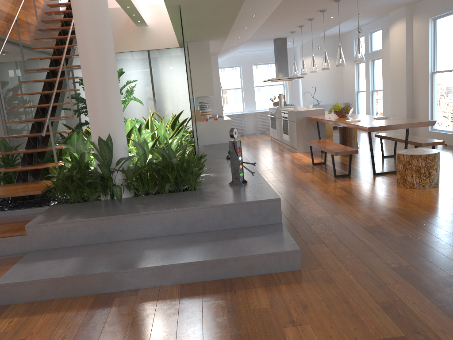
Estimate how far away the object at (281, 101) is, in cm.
960.4
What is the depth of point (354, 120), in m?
5.88
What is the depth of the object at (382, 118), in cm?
587.1
